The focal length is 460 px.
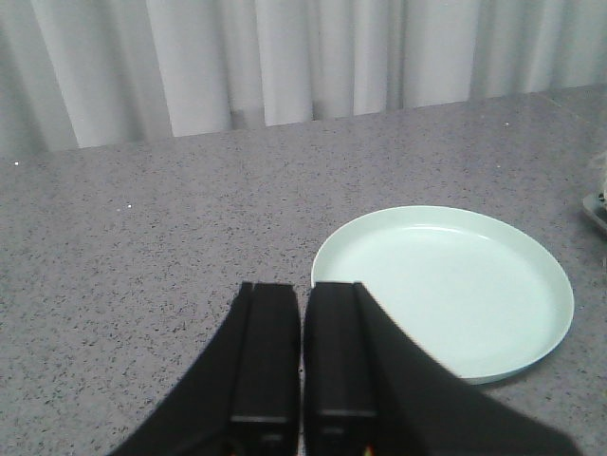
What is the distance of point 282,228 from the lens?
17.64 inches

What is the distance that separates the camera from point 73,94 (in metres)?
0.615

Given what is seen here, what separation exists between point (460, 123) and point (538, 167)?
0.468 ft

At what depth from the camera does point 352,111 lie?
686 millimetres

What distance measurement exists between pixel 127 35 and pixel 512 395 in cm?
60.0

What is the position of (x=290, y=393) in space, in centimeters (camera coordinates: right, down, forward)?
(-0.2, 3.1, 7.7)

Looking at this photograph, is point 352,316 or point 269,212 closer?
point 352,316

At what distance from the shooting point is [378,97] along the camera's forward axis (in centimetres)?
67.5

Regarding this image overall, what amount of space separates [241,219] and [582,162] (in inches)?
14.67

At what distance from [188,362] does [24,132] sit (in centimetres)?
51.8

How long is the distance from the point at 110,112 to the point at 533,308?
0.571 metres

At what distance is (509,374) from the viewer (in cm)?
28.0

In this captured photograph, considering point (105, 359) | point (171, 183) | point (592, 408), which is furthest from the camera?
point (171, 183)

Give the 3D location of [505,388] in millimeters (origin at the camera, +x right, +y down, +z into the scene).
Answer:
(122, 110, 285)

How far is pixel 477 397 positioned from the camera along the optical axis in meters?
0.069

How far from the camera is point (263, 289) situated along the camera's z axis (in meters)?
0.109

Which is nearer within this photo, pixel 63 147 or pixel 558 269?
pixel 558 269

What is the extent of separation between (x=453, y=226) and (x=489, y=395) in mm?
164

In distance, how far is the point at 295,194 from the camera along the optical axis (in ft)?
1.644

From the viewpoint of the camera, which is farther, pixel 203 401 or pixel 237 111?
pixel 237 111

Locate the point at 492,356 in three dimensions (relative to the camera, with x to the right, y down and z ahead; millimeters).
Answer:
(121, 96, 301)

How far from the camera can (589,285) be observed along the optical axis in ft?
1.153

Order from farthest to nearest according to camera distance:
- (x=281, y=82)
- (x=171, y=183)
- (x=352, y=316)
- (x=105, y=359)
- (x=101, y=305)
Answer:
(x=281, y=82), (x=171, y=183), (x=101, y=305), (x=105, y=359), (x=352, y=316)
